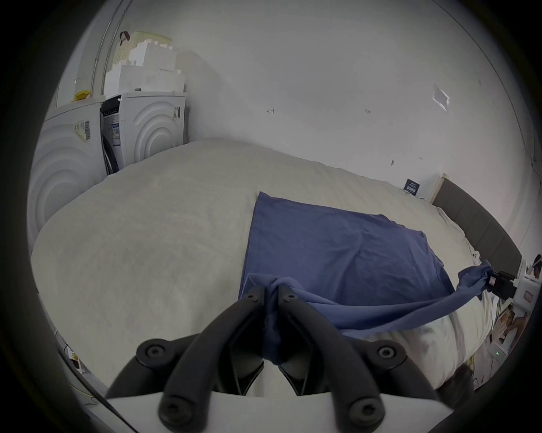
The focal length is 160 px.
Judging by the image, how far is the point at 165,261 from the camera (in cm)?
22.0

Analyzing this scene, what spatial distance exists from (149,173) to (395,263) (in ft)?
2.55

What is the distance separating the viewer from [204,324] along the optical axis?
0.16m

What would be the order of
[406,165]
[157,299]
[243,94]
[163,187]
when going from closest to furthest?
[157,299] < [163,187] < [243,94] < [406,165]

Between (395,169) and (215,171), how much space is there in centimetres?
128.7

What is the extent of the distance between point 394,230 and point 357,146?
795 mm

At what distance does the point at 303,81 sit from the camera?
0.77m

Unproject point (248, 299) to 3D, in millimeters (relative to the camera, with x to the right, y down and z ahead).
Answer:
(-14, 49, 88)

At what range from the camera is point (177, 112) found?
2.551ft

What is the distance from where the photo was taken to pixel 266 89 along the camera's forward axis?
834 millimetres

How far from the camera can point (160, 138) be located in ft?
2.35

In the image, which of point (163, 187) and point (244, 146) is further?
point (244, 146)

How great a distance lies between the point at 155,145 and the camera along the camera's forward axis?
702 millimetres

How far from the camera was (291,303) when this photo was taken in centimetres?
8.2

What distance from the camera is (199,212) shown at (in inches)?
13.08

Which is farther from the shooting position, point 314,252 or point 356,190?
point 356,190

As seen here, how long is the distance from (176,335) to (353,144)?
1261 mm

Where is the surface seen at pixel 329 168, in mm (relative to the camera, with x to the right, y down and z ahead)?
(358, -301, 914)

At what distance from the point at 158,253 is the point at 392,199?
1.01 metres

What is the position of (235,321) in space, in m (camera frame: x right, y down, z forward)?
(-0.017, 0.051, 0.066)

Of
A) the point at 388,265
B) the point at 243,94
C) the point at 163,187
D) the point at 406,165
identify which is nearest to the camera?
the point at 388,265

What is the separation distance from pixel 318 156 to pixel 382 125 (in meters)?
0.56

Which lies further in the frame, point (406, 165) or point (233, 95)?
point (406, 165)
